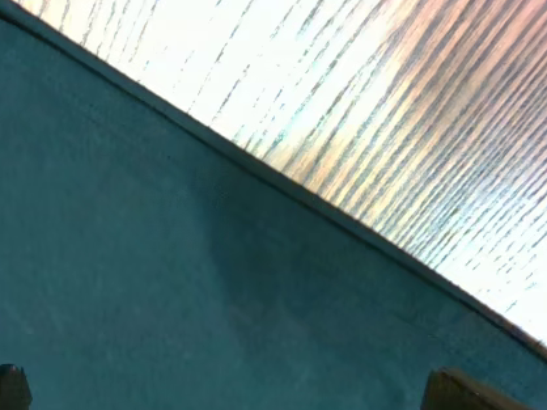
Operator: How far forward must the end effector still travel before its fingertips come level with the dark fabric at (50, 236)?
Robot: 0.11m
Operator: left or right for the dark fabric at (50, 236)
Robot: left
